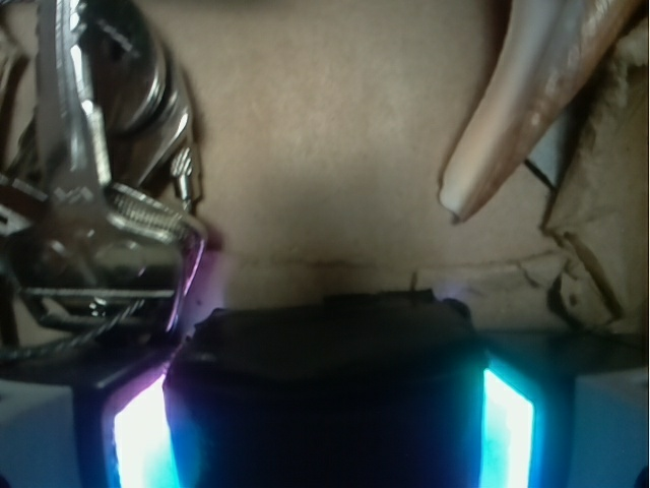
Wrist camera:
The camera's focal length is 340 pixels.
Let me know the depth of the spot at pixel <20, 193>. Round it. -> 5 centimetres, roughly.
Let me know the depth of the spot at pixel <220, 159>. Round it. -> 6 centimetres, roughly.
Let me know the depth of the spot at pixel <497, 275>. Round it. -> 6 centimetres, roughly.
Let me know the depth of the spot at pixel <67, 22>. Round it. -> 4 centimetres, roughly.
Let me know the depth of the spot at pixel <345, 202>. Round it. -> 6 centimetres, roughly.
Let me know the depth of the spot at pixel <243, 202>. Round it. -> 6 centimetres, roughly.
